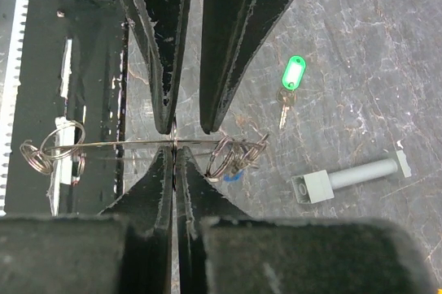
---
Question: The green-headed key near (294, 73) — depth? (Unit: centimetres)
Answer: 44.3 centimetres

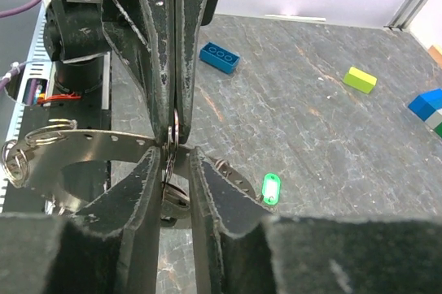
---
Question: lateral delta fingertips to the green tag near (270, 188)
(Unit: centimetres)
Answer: 12.2 centimetres to the right

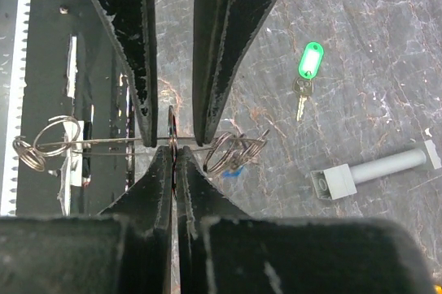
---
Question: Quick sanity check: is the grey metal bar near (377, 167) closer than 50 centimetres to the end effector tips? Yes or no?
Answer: yes

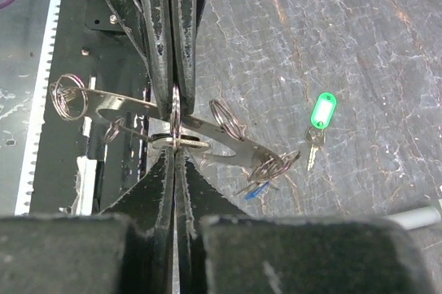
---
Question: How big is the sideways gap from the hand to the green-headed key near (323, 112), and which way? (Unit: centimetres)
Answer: 17.5 centimetres to the right

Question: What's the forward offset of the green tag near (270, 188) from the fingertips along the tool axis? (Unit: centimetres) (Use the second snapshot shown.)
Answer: 13.4 centimetres

